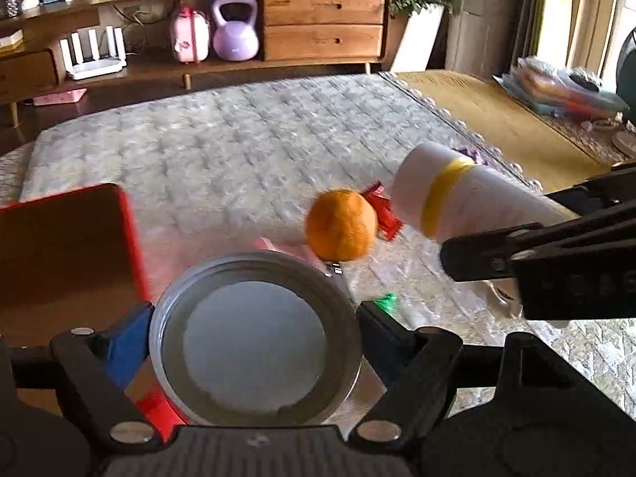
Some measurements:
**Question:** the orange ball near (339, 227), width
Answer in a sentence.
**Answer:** The orange ball near (339, 227) has a width of 5.2 centimeters.

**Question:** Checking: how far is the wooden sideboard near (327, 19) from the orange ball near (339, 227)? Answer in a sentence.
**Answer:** The actual distance between the wooden sideboard near (327, 19) and the orange ball near (339, 227) is close to 147.9 centimeters.

